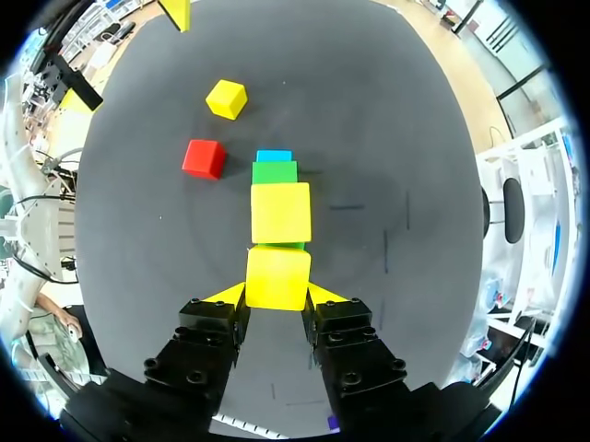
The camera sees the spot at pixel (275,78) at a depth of 8 inches.
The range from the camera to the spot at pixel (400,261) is 7 inches.
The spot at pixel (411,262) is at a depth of 7 inches.
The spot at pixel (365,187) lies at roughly 7 inches from the camera.
